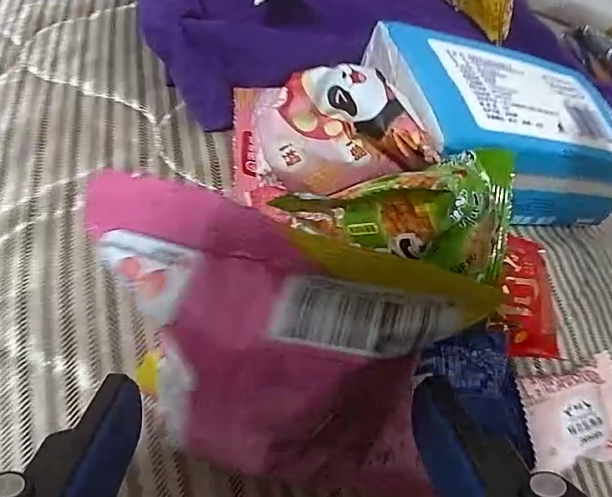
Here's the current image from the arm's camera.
deeper of the surface at (188, 180) and the surface at (54, 311) = surface at (188, 180)
the surface at (26, 58)–the surface at (188, 180) distance (meters) = 0.13
farther from lens, the surface at (517, 70) or the surface at (336, 464) = surface at (517, 70)
distance camera to the surface at (69, 131) (meters) = 0.21
true distance the surface at (69, 131) to the surface at (517, 70) (meters) = 0.23
